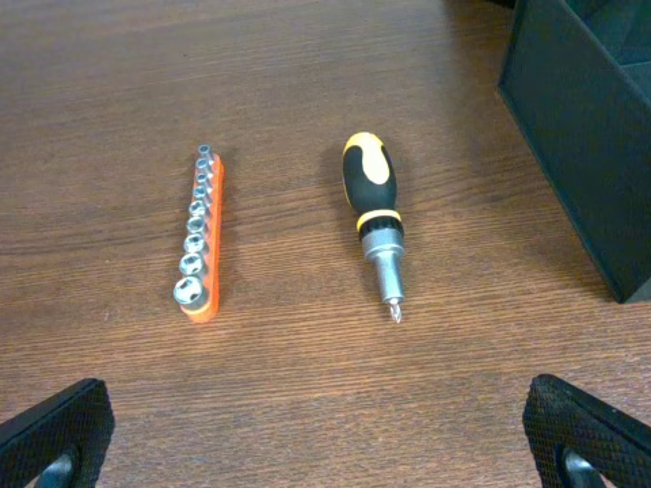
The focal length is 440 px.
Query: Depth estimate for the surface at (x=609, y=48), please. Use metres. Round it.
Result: 0.30
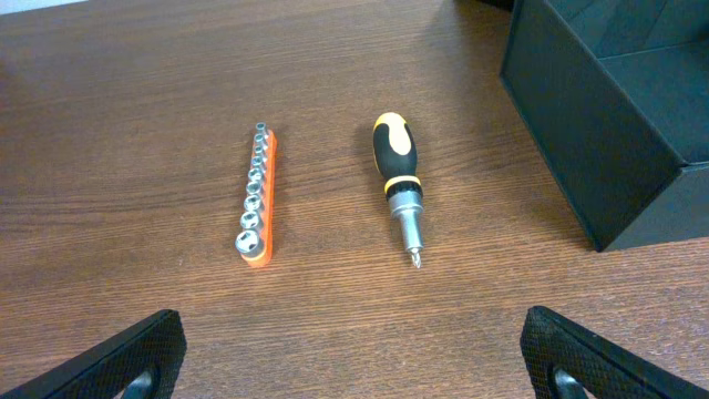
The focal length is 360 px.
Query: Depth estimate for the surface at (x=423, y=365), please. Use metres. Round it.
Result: 0.19
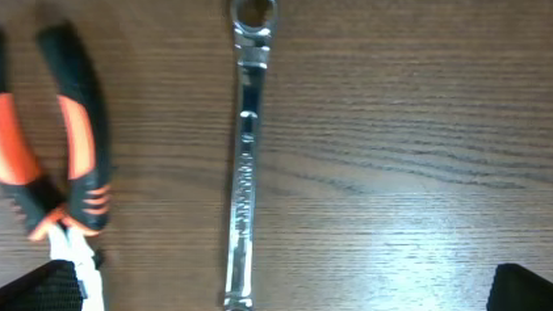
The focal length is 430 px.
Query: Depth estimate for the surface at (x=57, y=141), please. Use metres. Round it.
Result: 0.19
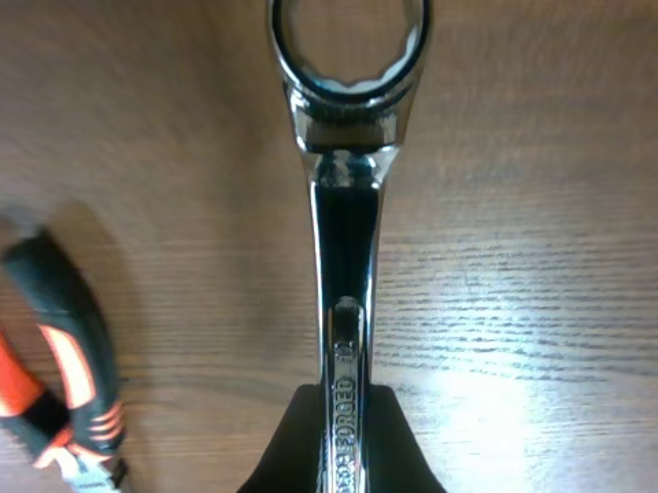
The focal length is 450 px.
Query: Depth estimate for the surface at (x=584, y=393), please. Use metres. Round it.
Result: 0.18
